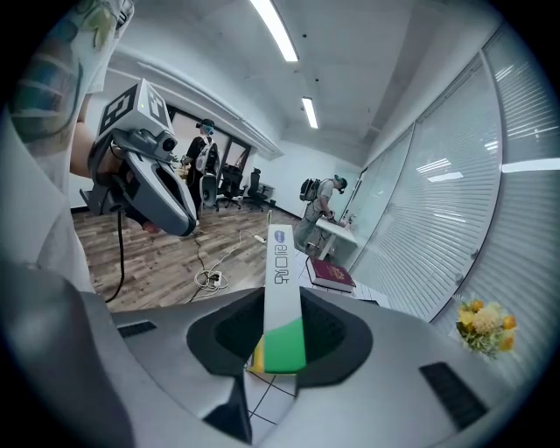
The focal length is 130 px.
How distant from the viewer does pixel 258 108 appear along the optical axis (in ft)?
8.842

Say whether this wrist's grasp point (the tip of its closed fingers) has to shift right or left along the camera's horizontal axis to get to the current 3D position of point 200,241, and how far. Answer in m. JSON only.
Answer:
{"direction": "left", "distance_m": 1.104}

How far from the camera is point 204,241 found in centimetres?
166.6

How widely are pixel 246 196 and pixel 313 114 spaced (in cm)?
305.5

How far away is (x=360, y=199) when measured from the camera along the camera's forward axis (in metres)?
2.523

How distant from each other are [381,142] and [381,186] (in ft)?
5.253

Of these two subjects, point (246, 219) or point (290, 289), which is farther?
point (246, 219)

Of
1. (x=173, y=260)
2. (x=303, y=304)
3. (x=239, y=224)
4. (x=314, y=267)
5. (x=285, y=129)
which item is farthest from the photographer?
(x=285, y=129)

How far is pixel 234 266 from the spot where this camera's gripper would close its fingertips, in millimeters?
1587

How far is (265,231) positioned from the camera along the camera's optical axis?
2.818 metres

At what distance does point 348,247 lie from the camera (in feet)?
6.170

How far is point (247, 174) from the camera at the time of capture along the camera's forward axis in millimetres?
4065

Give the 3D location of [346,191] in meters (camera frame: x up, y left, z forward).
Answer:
(1.015, -2.005, 3.860)

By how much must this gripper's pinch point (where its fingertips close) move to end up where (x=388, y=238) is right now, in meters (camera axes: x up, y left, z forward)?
(-0.069, -0.872, 0.793)

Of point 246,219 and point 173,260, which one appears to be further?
point 246,219

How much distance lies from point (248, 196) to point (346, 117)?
3.725 metres

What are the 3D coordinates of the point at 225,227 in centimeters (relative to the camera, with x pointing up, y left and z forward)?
(-6.6, 103.5, 229.1)

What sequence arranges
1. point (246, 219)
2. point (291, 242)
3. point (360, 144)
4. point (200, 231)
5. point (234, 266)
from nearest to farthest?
1. point (291, 242)
2. point (234, 266)
3. point (200, 231)
4. point (246, 219)
5. point (360, 144)

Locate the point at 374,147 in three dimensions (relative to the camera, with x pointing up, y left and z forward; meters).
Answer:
(2.051, -2.473, 2.851)

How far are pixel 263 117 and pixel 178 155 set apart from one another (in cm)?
239.2

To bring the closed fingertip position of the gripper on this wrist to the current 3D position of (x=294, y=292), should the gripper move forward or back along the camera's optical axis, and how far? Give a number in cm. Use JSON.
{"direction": "back", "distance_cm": 2.1}

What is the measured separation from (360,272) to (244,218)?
2588 mm

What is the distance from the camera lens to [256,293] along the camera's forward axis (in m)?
0.088

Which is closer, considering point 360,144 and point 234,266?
point 234,266

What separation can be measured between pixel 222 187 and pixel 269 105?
2605mm

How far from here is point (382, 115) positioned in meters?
2.027

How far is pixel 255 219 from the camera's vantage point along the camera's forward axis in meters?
3.238
